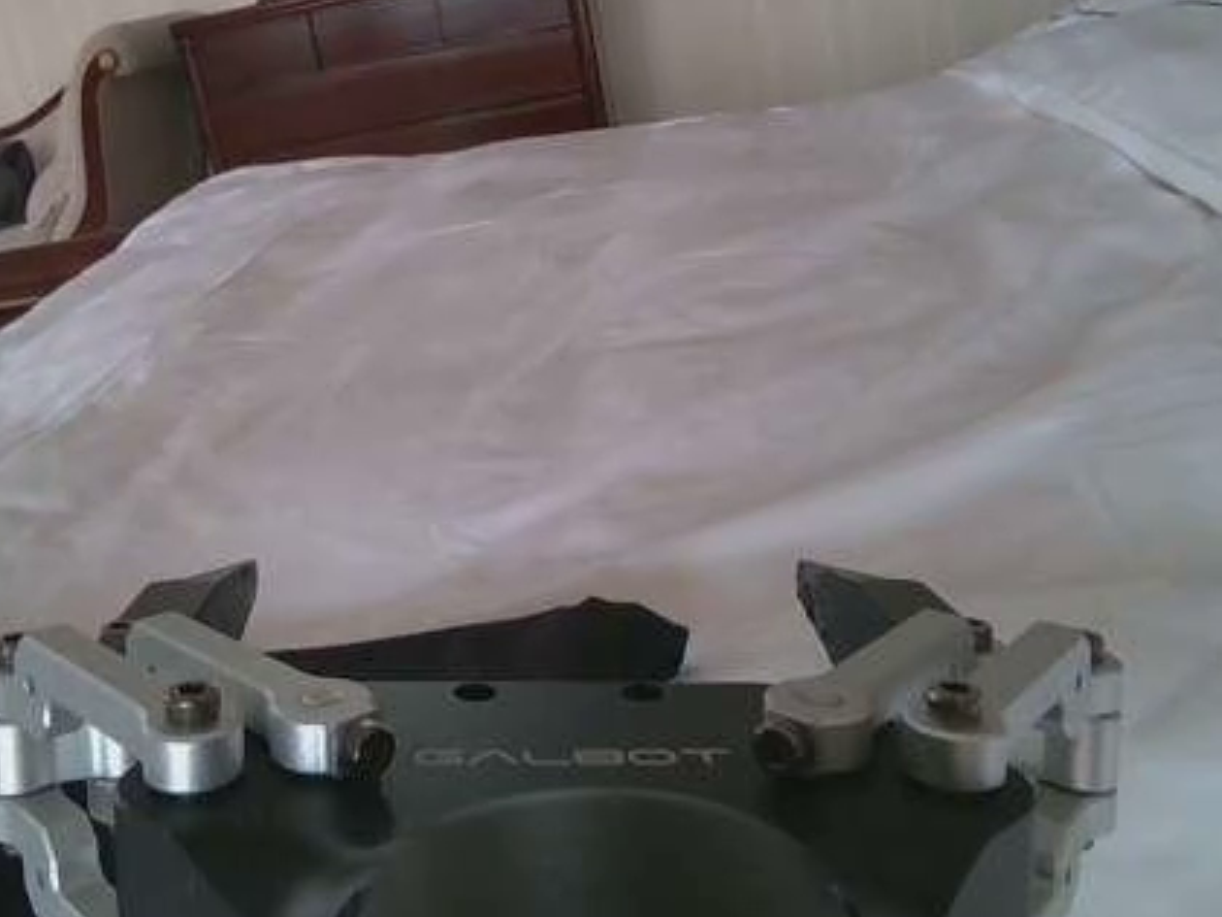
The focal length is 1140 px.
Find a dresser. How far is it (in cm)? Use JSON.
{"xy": [466, 50], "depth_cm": 311.1}
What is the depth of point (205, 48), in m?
3.209
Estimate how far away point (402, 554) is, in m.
0.587
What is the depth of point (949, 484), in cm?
53.6
